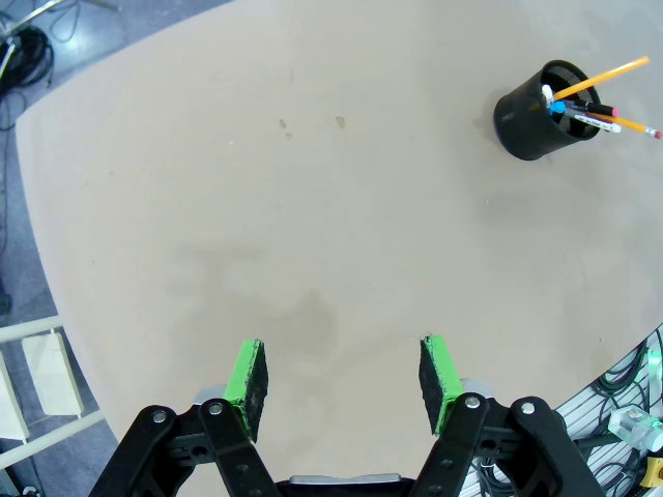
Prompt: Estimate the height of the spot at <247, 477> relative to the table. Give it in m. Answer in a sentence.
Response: Its height is 0.287 metres.

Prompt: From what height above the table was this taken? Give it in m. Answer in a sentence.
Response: The camera is at 0.360 metres.

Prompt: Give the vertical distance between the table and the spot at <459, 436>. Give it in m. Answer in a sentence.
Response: It's 0.279 metres up.

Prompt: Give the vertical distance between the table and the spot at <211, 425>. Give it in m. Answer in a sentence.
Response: Its height is 0.268 metres.

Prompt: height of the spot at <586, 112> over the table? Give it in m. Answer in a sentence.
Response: Its height is 0.108 metres.

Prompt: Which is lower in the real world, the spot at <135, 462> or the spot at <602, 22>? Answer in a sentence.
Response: The spot at <602, 22> is lower.

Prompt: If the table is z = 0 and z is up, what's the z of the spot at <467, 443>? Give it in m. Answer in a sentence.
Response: It's 0.282 metres up.

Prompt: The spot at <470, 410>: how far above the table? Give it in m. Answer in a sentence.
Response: It's 0.270 metres up.

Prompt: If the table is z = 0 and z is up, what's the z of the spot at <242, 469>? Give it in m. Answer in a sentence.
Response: Its height is 0.284 metres.

